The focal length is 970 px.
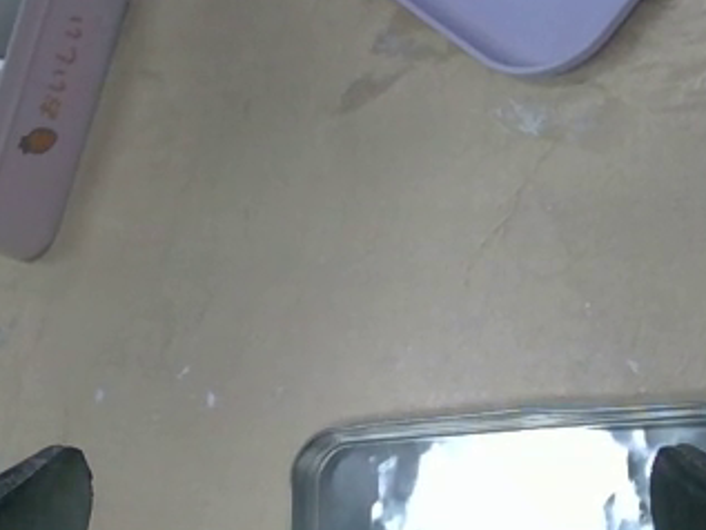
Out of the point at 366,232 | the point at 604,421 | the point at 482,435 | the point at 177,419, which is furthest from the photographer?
the point at 177,419

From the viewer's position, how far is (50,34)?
490 mm

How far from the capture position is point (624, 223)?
0.35 metres

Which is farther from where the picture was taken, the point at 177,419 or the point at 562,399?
the point at 177,419

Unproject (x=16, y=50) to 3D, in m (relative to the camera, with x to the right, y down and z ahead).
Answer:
(-0.160, -0.101, 0.477)

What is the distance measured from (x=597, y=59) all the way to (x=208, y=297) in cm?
20.1

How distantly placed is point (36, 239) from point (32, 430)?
0.10 m

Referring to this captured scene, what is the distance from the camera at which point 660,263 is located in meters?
0.34

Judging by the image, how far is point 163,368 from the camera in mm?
456

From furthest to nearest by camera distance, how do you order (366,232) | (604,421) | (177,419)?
(177,419), (366,232), (604,421)

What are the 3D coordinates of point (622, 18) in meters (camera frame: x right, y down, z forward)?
(0.099, -0.089, 0.363)

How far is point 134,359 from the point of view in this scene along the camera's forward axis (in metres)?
0.47

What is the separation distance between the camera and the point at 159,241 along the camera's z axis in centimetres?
47.6

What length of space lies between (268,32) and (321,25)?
0.099ft

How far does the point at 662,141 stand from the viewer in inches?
13.78

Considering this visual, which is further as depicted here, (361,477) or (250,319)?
(250,319)

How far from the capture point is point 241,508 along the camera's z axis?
0.41 m

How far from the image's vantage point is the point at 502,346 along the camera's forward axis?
0.36 meters

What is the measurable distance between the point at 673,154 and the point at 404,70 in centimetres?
12.4

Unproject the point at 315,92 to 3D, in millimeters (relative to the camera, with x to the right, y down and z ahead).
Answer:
(-17, -76, 442)

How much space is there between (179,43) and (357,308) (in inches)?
7.08

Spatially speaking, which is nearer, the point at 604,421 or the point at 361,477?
the point at 604,421

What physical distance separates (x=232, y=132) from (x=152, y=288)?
0.275 feet
